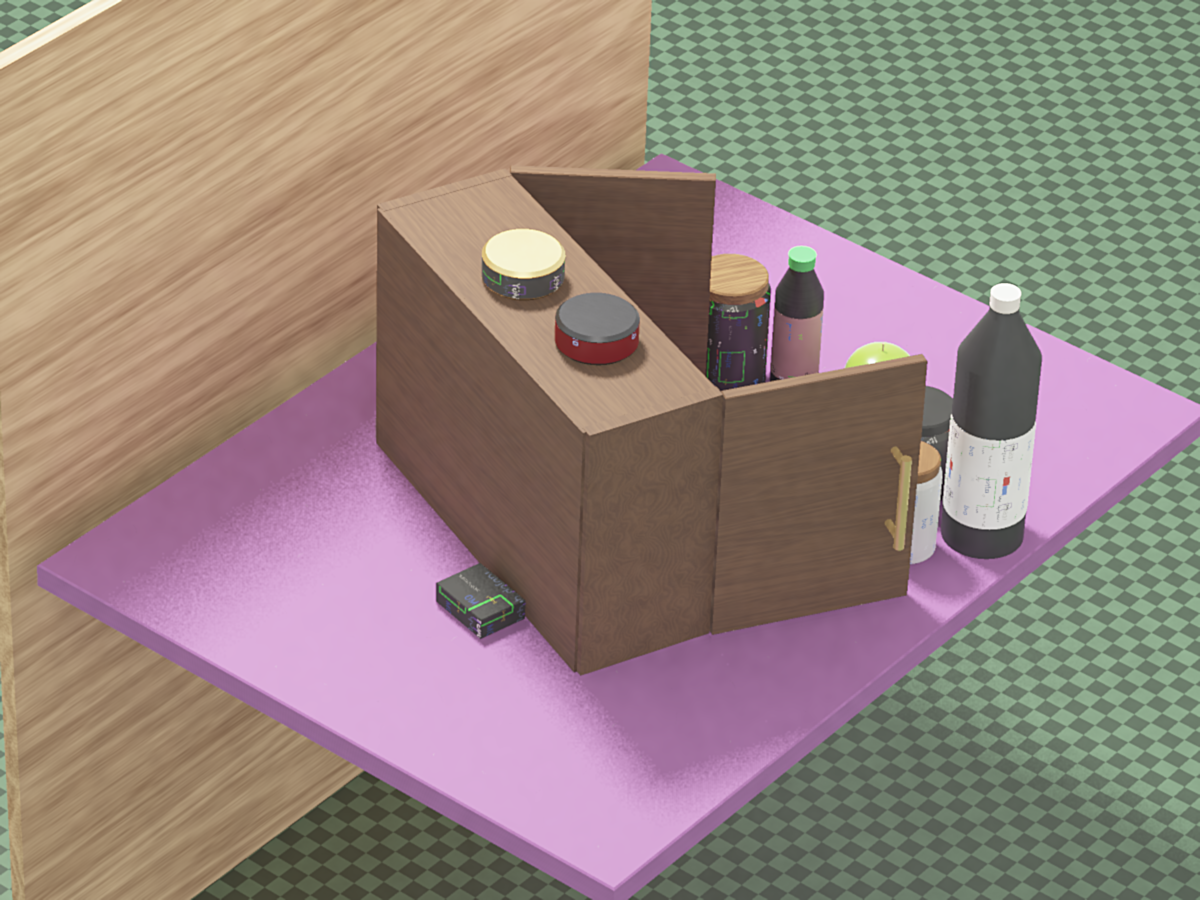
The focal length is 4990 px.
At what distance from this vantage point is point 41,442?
5152mm

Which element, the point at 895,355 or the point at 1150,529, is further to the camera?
the point at 1150,529

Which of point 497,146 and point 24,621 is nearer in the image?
point 24,621

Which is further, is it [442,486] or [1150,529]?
[1150,529]

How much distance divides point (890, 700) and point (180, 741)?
0.955m

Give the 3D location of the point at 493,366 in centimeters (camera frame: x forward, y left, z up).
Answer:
(503.1, 10.7, 8.4)

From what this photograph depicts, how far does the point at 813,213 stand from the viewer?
6922 mm

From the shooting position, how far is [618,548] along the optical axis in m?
4.986

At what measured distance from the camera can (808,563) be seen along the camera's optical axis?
510.4 cm

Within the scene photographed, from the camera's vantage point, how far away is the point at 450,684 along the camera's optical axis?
16.543 feet

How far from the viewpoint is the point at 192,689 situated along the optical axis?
5568 millimetres

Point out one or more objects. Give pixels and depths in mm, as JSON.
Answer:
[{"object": "jar", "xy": [738, 322], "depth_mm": 5375}]

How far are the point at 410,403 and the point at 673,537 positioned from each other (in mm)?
384

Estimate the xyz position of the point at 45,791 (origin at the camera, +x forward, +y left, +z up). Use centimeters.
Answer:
(541.8, 60.2, -37.1)

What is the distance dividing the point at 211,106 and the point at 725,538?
69.9 cm

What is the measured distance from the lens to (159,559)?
204.37 inches

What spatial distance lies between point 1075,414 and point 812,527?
19.48 inches

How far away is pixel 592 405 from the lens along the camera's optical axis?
491.9 centimetres
